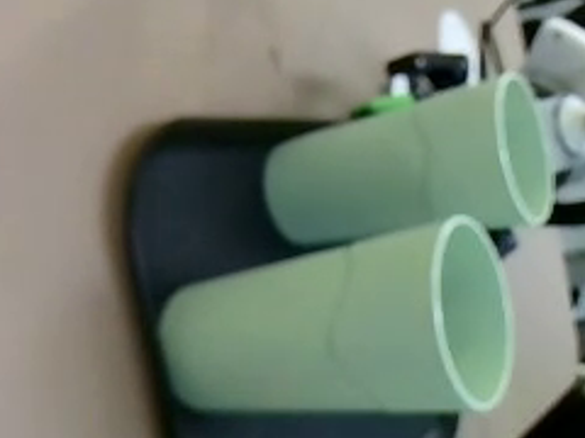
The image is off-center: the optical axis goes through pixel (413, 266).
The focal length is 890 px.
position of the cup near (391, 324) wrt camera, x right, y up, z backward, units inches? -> [-0.4, -0.9, -14.4]
